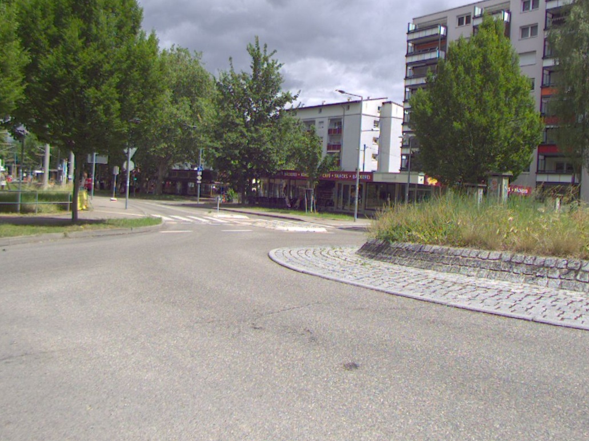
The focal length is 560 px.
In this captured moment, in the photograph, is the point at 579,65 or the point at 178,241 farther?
the point at 579,65

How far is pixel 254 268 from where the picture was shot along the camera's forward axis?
9.19 meters

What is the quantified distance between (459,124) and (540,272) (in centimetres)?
1940

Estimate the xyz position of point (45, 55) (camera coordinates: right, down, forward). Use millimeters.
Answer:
(-7121, -4554, 15638)

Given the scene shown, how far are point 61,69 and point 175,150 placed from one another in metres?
63.2

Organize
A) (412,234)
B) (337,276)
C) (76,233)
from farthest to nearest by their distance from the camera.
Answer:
(76,233), (412,234), (337,276)

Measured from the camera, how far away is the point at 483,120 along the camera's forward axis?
2599 centimetres

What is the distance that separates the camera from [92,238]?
14351mm

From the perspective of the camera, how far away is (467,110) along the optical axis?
1032 inches

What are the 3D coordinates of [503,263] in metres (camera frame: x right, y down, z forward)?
(3.10, 0.61, 8.53)

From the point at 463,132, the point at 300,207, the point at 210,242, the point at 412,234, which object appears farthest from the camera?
the point at 300,207

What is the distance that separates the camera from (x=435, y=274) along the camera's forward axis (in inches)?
332

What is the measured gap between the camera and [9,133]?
2218cm

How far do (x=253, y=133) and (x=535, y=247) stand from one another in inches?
1590

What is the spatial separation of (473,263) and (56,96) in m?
12.9

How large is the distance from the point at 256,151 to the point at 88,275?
4232cm

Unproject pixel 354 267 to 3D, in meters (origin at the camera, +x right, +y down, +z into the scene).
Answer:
(0.96, 0.72, 9.16)

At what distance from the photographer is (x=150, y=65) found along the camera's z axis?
17302 millimetres

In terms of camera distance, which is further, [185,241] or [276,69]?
[276,69]

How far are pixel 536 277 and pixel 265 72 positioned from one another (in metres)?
44.1

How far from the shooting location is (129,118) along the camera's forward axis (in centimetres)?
1863

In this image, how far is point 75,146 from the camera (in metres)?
17.9

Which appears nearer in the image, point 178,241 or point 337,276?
point 337,276
